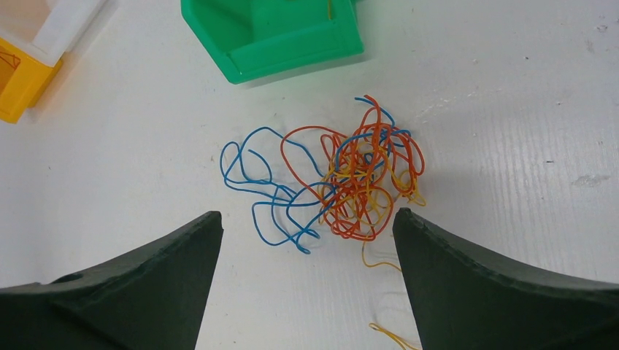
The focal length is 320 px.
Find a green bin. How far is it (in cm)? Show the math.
Pixel: (258, 49)
Edges: (201, 41), (361, 41)
Size in the image = 361 - 201 = 160 px
Real size ≈ 12.3 cm
Depth = focal length × real size / size in the image = 320 × 12.3 / 160 = 24.6 cm
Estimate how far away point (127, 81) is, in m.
0.376
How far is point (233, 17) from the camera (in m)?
0.268
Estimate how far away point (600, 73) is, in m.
0.194
